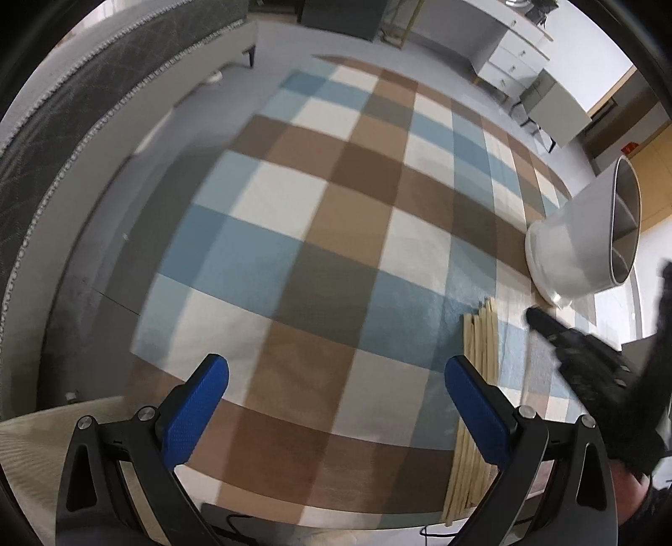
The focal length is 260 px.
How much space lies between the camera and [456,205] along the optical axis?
0.740 ft

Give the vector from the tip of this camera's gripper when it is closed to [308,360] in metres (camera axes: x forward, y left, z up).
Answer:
(0.028, 0.017, -0.012)

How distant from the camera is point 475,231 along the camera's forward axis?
0.727 ft

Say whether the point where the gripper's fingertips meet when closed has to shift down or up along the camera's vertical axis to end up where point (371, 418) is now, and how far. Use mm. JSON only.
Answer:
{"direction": "down", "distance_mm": 53}

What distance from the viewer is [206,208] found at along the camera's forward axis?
0.17 m

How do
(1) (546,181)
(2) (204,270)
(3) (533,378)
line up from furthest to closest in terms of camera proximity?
(1) (546,181), (3) (533,378), (2) (204,270)

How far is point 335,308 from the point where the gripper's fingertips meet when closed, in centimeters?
4.6

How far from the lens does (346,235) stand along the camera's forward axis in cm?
18.9

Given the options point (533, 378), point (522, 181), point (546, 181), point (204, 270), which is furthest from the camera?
point (546, 181)

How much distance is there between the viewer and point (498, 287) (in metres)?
0.21

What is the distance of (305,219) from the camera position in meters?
0.19

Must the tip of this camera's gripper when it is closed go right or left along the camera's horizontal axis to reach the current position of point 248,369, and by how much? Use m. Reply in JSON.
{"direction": "left", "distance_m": 0.053}

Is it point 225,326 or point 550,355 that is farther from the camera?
point 550,355

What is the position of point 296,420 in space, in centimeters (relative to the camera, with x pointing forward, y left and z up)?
(14.6, 2.4, -8.3)

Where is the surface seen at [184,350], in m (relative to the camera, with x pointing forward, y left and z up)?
(0.143, 0.097, -0.041)

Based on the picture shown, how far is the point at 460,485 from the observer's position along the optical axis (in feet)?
0.48

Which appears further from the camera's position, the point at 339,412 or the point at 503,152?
the point at 503,152

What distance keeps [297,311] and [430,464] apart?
5.99 inches

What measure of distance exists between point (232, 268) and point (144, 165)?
26.66 inches

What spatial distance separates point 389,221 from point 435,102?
257 millimetres

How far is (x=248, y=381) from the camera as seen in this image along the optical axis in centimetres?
14.7

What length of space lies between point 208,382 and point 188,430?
2.4 centimetres

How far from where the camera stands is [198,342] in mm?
146

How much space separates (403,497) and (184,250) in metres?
0.24

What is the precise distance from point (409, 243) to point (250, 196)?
13.0 cm

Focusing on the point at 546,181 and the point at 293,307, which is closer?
the point at 293,307

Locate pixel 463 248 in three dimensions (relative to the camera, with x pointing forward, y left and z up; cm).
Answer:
(21.1, -11.5, 3.5)
